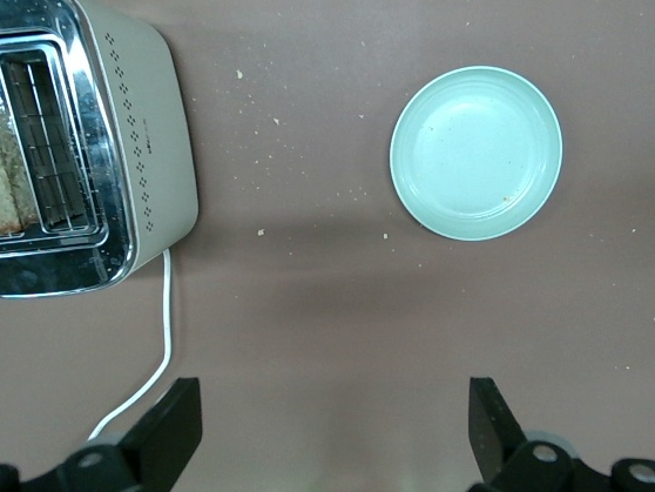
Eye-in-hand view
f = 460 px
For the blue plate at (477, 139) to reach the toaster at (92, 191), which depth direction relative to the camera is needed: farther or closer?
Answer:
Closer.
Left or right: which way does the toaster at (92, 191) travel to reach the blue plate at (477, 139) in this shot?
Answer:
Right.
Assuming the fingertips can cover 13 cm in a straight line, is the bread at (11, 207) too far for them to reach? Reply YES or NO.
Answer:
YES.
